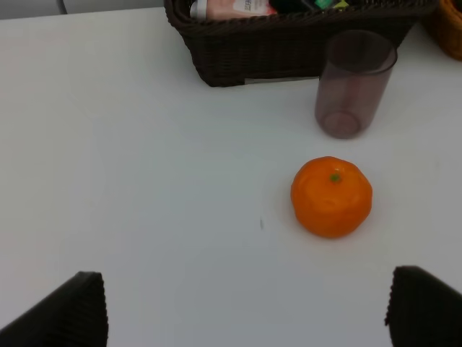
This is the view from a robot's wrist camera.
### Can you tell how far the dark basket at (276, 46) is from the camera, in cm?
50.6 cm

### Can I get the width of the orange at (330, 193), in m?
0.074 m

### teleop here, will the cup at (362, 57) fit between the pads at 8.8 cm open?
yes

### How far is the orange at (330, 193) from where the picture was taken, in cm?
39.4 cm

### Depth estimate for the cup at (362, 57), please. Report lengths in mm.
449 mm

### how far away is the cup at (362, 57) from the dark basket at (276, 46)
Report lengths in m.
0.102 m

